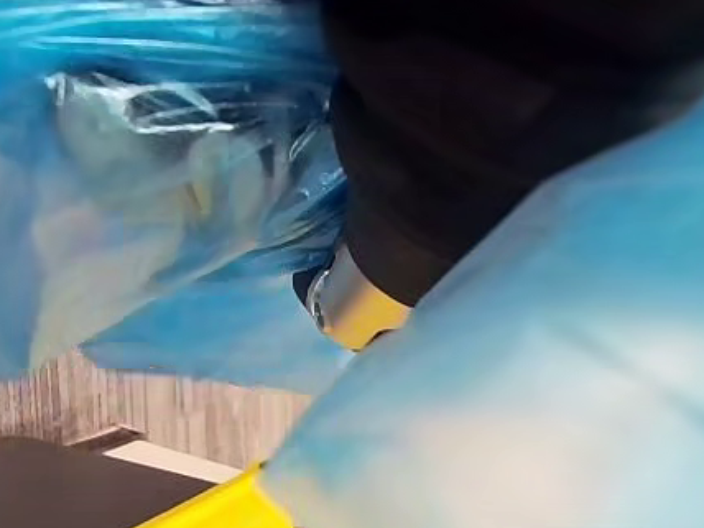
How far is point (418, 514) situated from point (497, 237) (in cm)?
4.2

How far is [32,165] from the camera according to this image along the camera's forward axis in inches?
3.46

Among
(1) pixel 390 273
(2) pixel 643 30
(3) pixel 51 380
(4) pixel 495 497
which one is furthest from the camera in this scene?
(3) pixel 51 380

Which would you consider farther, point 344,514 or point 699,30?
point 344,514

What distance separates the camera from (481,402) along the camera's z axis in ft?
0.224

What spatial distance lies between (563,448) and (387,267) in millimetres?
38

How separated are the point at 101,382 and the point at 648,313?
0.789 metres

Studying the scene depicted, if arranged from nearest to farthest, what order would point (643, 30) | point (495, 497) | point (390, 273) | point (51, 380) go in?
point (643, 30) → point (495, 497) → point (390, 273) → point (51, 380)

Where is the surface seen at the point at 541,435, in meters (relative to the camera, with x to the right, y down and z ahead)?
(0.024, 0.022, 0.065)

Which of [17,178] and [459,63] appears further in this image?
[17,178]

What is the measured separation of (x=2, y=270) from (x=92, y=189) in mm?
29

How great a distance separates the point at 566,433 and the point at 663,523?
15 mm

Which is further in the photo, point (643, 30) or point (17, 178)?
point (17, 178)

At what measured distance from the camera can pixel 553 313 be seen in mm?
65

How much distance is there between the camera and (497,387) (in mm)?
67

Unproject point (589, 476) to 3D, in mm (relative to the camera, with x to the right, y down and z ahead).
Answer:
(30, 27, 64)

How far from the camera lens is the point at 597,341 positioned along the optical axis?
0.063 meters

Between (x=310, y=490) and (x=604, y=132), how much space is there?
0.231 feet

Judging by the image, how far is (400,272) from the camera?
0.284 ft

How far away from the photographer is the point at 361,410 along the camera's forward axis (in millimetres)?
79

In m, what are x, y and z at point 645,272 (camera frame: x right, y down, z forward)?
(0.035, 0.001, 0.061)

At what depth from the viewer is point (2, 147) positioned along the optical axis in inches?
3.36

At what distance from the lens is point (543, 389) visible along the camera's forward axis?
0.213ft
